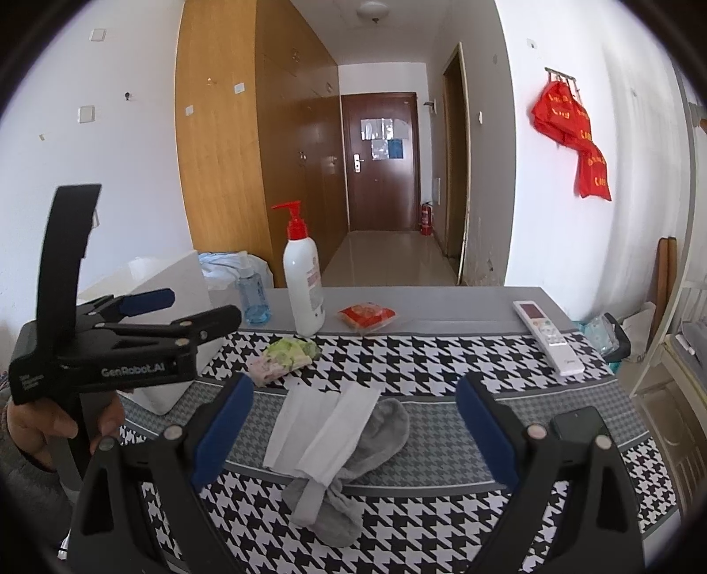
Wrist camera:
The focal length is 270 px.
Tell which is farther away: the point at [458, 517] or the point at [560, 417].
point at [560, 417]
How far does the point at [157, 416] sit from the point at [560, 417]? Give it in centimetres. Leave out the unit.
48.4
How far does the camera sit from the point at [346, 120]? Give it in centimetres. Leave out the unit.
310.2
